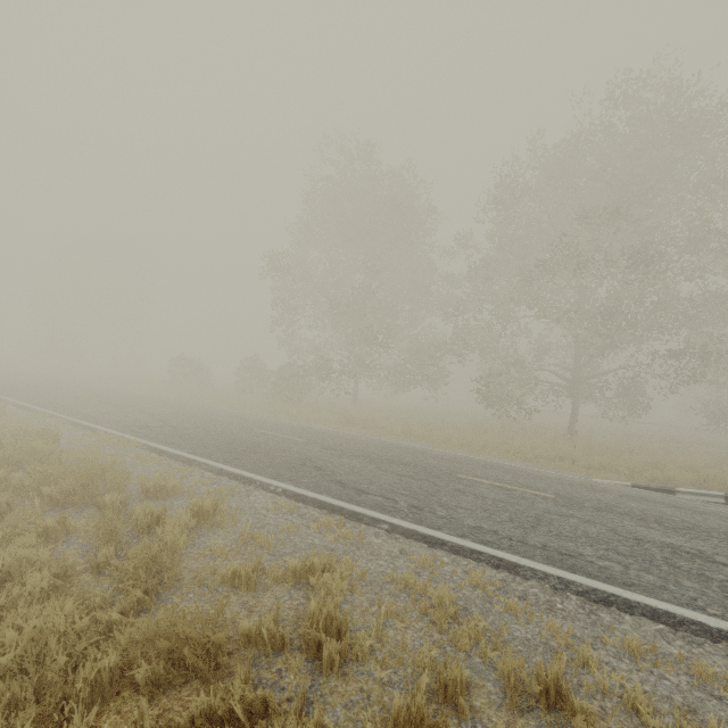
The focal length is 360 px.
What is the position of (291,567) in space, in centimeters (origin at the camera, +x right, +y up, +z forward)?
(-88, -248, 445)

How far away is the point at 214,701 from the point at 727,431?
33.8m

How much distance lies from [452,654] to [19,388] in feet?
79.7

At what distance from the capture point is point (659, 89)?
17.2 meters

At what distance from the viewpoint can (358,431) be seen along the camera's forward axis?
17062 millimetres

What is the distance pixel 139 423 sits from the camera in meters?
12.5

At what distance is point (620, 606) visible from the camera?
4504mm

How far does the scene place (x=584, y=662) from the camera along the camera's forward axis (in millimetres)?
3598

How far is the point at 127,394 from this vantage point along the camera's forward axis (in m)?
21.1

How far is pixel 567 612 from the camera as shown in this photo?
172 inches

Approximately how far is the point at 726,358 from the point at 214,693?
32.9 meters

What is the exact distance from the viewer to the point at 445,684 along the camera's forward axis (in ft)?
9.86

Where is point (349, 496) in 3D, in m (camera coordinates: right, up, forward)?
(-0.28, -2.65, 7.27)

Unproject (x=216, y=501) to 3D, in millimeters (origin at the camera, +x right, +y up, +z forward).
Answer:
(-2425, -2256, 5992)

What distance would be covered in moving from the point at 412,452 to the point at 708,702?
895 centimetres

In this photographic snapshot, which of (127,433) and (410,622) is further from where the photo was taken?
(127,433)

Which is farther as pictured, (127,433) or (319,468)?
(127,433)

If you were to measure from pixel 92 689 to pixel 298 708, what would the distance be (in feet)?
5.27

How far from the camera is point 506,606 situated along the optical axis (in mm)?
4395

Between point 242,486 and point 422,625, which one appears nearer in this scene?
point 422,625

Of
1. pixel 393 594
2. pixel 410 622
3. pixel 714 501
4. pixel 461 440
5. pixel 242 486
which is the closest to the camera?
pixel 410 622

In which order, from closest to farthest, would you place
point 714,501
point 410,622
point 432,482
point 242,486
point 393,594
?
point 410,622 < point 393,594 < point 242,486 < point 432,482 < point 714,501
